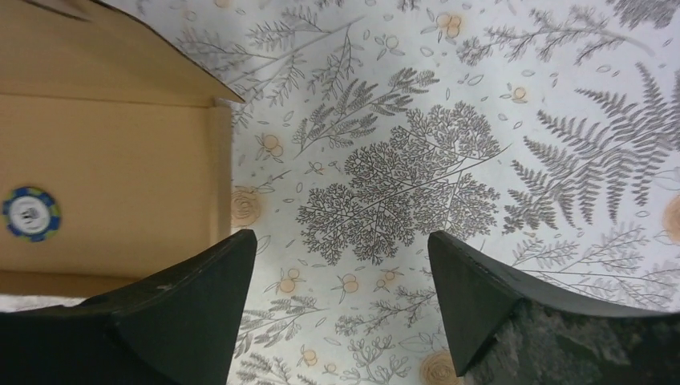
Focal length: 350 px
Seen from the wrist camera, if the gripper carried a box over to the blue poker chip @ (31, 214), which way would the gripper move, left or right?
Left

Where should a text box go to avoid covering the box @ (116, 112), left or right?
Right

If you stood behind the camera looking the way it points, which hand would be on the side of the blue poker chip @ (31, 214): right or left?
Left

